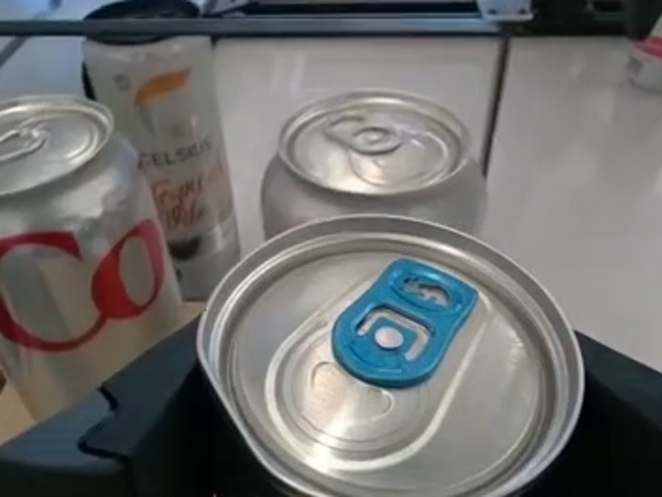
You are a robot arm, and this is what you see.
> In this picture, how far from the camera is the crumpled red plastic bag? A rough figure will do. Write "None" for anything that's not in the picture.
None
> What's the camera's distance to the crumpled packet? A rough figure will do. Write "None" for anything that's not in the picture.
None
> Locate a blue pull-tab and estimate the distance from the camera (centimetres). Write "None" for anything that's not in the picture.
[391, 368], 8 cm
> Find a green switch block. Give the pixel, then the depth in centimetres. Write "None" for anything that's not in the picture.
None
